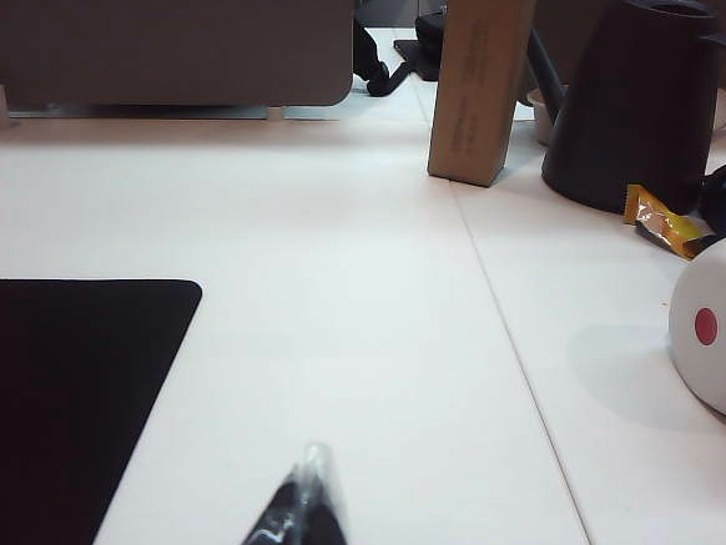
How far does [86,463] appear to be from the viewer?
271 mm

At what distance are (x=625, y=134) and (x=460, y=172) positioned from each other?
5.93 inches

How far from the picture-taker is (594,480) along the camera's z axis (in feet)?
0.888

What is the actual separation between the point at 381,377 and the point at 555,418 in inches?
3.79

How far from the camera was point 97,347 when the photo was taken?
343 millimetres

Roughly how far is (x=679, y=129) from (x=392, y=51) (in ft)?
2.250

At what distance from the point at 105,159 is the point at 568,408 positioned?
1.729ft

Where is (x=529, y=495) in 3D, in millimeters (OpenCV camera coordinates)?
(76, 102, 263)

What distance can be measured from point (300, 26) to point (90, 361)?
0.483 m

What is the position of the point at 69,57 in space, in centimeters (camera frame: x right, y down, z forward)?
(-35.1, -25.6, 67.5)

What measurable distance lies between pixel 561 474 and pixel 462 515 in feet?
0.182

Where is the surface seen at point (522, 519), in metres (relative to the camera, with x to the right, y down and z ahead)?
(0.070, 0.108, 0.252)

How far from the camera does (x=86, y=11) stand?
64.7cm

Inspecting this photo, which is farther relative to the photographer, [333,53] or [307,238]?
[333,53]

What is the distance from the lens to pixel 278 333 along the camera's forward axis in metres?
0.361

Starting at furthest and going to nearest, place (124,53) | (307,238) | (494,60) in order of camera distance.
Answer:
(124,53)
(494,60)
(307,238)

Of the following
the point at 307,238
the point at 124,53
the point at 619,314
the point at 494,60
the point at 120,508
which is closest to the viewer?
the point at 120,508

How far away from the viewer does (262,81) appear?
69.8 centimetres

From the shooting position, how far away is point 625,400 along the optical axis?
315 mm

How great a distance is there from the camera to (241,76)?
694mm

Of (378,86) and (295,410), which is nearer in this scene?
(295,410)

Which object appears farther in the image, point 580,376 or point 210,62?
point 210,62

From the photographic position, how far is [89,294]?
0.390 meters
